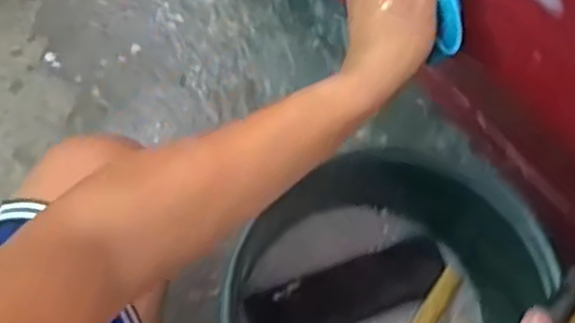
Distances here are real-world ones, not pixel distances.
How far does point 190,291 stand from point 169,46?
0.37m

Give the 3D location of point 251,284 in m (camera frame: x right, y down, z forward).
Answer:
(-0.041, 0.139, 0.752)

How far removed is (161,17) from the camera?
40.76 inches

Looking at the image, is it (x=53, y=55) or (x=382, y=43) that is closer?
(x=382, y=43)

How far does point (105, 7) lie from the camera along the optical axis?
3.463 feet

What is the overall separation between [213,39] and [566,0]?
2.040 feet

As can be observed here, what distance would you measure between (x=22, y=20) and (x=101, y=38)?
4.95 inches

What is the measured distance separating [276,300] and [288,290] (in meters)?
0.02

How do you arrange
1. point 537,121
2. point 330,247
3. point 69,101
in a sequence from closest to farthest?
point 537,121 < point 330,247 < point 69,101

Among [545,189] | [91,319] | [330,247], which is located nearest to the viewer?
[91,319]

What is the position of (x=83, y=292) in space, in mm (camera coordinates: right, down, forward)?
(-118, 76, 379)

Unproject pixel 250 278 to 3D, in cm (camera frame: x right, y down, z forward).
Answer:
(-4.3, 13.3, 75.3)

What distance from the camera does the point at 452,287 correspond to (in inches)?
30.21

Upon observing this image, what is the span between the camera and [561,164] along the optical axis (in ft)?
2.29

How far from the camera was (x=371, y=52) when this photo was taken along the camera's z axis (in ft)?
1.66

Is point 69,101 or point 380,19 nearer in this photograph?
point 380,19

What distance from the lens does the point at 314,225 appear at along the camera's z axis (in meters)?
0.79

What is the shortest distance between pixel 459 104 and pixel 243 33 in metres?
0.42

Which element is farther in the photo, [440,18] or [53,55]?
[53,55]

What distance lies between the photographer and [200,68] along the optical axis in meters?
1.01

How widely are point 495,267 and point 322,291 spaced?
25.0 cm

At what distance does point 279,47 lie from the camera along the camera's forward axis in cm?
103.9

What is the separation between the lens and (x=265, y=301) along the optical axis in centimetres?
75.1
